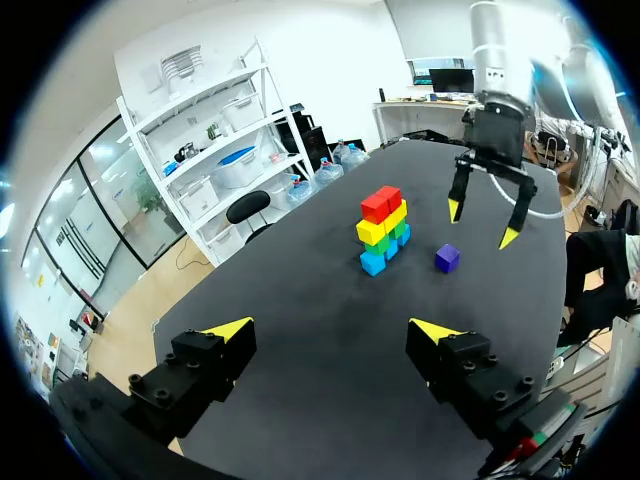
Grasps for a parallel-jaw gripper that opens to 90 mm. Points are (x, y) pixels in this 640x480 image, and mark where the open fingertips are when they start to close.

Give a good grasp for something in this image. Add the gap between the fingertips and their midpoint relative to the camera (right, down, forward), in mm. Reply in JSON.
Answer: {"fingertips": [[359, 213], [409, 210]], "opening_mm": 81, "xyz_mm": [86, -52, 326]}

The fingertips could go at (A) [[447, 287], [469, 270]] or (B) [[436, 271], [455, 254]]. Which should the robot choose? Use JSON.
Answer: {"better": "B", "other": "misses"}

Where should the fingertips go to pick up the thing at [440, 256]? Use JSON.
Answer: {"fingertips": [[428, 269], [465, 260]]}

